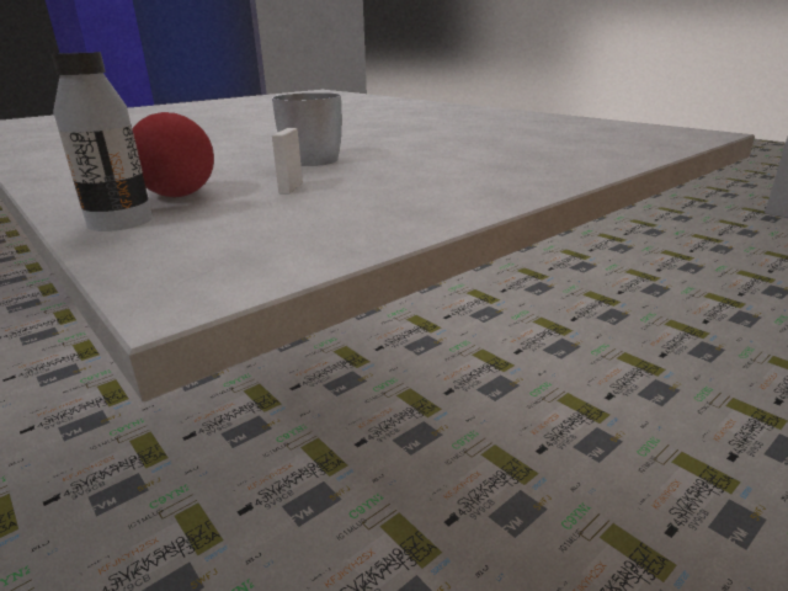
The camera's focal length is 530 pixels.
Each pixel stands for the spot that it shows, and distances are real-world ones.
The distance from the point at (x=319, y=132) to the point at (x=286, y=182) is 0.110 m.
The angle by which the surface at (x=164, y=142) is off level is 62°.
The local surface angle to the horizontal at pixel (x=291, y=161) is 89°.
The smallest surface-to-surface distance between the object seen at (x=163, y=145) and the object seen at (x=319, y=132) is 0.098 m.
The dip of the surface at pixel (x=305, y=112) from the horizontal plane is 89°.
